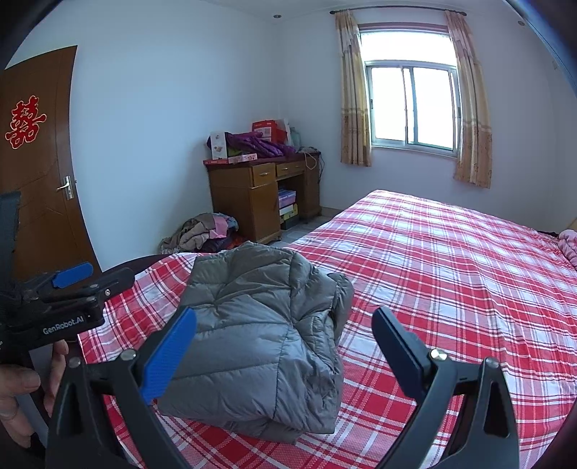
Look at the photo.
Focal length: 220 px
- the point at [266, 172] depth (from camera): 1.75 metres
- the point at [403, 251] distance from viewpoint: 0.64 metres
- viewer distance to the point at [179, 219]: 1.81 metres
